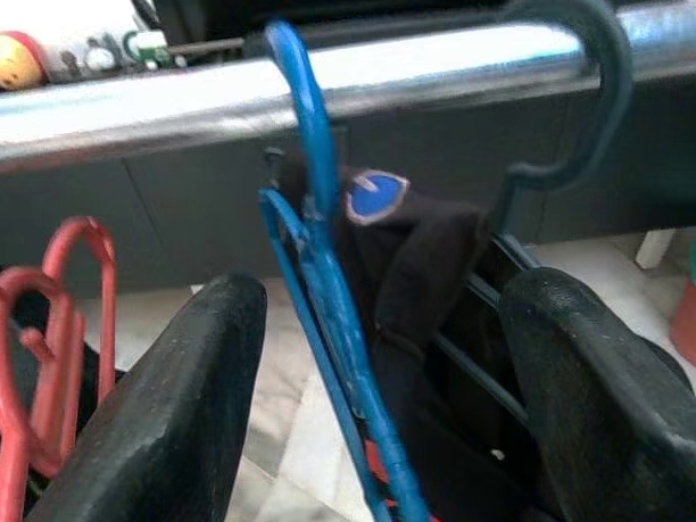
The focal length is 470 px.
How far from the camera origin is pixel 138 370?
67mm

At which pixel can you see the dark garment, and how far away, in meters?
[421,274], 0.219 meters

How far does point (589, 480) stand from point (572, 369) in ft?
0.054

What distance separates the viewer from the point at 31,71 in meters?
0.984

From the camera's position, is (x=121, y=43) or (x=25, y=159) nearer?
(x=25, y=159)

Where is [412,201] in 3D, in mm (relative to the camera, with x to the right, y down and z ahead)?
(31, -29, 226)

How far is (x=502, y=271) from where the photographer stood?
7.89 inches

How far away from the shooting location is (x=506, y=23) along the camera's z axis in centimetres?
13.8

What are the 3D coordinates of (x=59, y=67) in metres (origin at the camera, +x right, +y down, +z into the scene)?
(-0.647, -0.434, 1.046)

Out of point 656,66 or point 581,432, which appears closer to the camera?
point 581,432

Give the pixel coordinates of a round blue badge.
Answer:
(377, 195)

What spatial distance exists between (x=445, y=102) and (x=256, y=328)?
0.097 meters

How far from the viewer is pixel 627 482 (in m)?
0.061

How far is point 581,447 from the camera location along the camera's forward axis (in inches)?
2.78

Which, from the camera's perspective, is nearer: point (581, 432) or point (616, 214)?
point (581, 432)

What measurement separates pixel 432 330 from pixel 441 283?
0.075 ft

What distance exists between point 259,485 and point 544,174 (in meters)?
0.902

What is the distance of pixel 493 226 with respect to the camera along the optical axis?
7.76 inches

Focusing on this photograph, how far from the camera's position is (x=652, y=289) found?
45.04 inches
